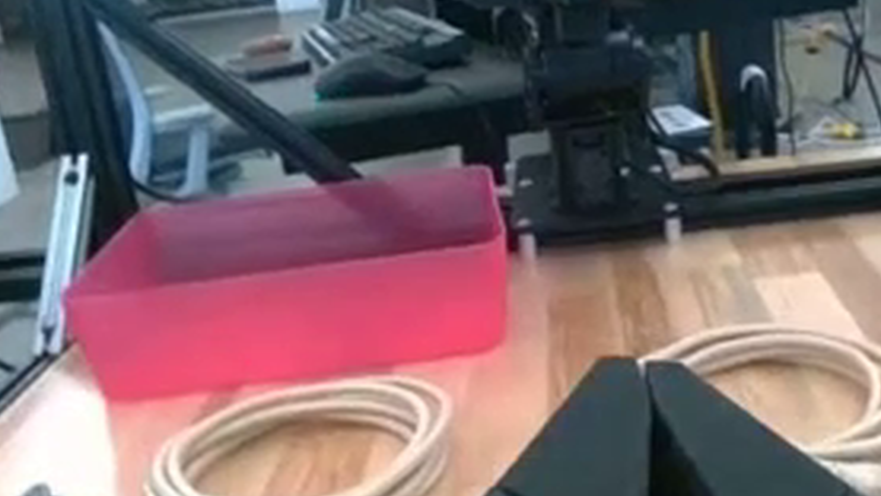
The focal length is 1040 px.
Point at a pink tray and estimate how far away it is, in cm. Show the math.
Position in the image: (313, 281)
Endpoints: (67, 316), (505, 256)
Span in the image = sqrt((505 - 67)**2 + (316 - 256)**2) = 442 px
Physical span ~ 24.3 cm
Depth = focal length * physical span / span in the image = 1040 * 24.3 / 442 = 57.2 cm
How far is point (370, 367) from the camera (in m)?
0.60
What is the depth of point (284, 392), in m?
0.54
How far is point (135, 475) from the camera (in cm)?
50.8
